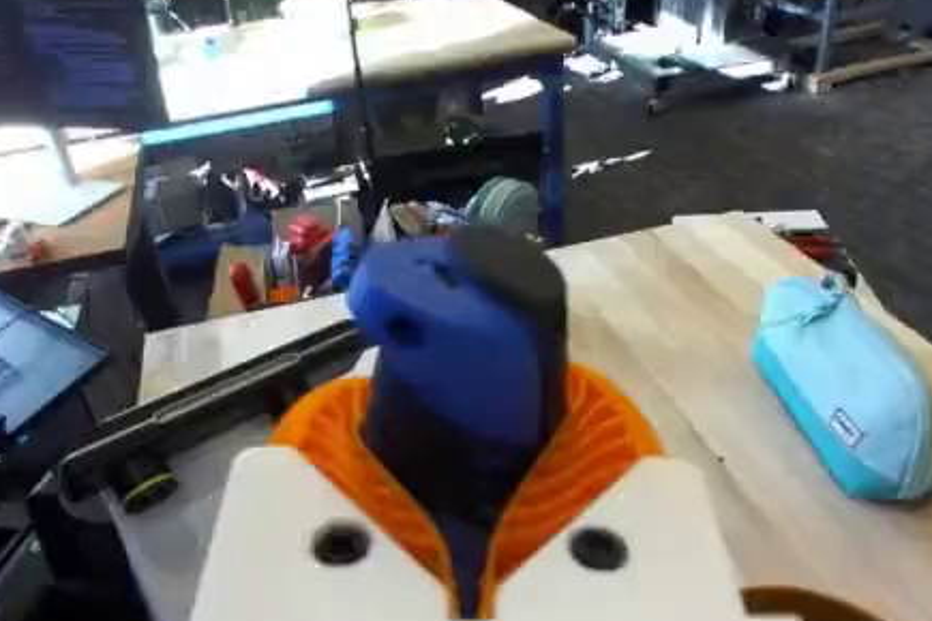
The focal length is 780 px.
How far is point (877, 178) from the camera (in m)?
2.836
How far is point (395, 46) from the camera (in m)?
2.472
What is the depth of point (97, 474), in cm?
27.0
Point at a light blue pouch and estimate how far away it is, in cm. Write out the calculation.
Position in the image: (843, 371)
Edges: (780, 283), (927, 494)
Size in pixels = √((927 - 780)² + (494 - 283)²) = 257 px
Actual size ≈ 22.6 cm
Depth = focal length × actual size / size in pixels = 780 × 22.6 / 257 = 68.6 cm
